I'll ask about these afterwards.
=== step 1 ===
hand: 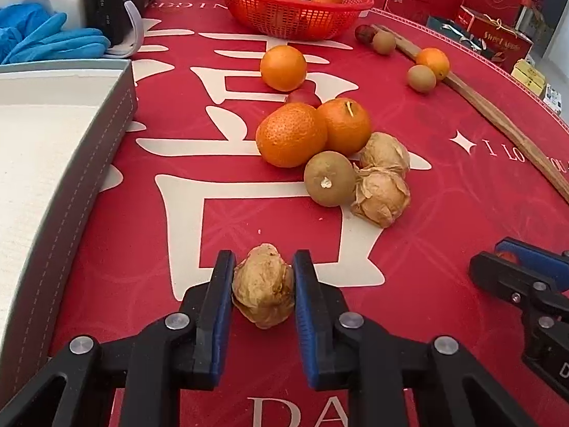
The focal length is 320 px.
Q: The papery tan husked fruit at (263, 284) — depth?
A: 4.0 in.
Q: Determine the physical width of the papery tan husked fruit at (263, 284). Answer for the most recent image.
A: 1.0 in.
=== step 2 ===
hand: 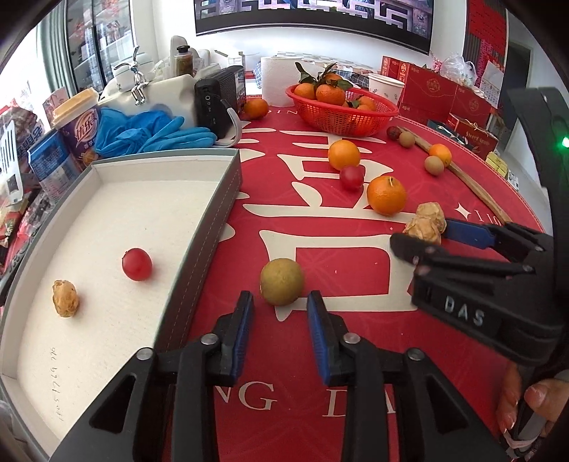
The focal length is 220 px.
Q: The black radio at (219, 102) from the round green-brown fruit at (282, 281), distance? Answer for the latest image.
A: 9.1 in.
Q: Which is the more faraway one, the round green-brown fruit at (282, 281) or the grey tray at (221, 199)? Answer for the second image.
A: The grey tray.
